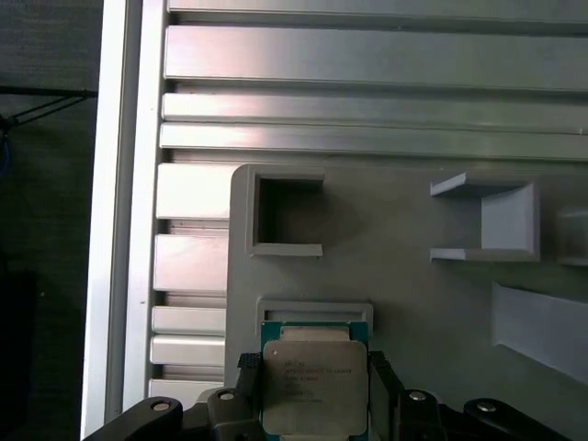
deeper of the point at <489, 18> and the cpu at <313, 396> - The point at <489, 18>.
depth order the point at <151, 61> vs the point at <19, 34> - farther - The point at <19, 34>.
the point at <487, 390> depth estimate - 19.1 centimeters.
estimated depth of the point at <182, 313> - 20.1 centimeters.
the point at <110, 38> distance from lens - 20.7 centimeters.
